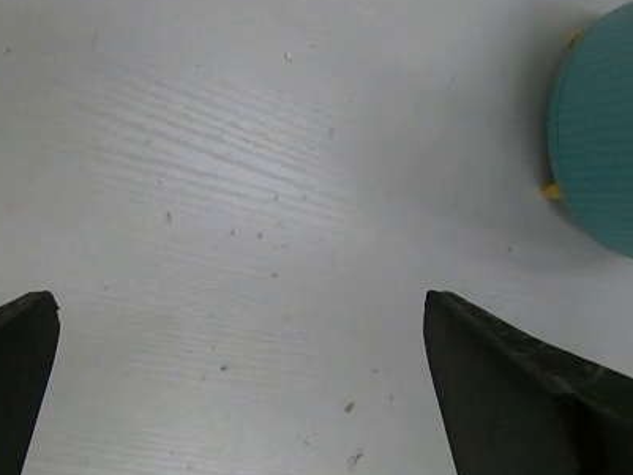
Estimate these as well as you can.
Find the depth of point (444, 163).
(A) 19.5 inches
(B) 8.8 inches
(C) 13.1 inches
C
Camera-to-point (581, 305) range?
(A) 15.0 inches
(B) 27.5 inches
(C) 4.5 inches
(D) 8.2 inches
A
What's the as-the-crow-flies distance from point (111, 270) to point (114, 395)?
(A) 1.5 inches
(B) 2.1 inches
B
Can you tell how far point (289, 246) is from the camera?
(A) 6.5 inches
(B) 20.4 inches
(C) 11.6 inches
C
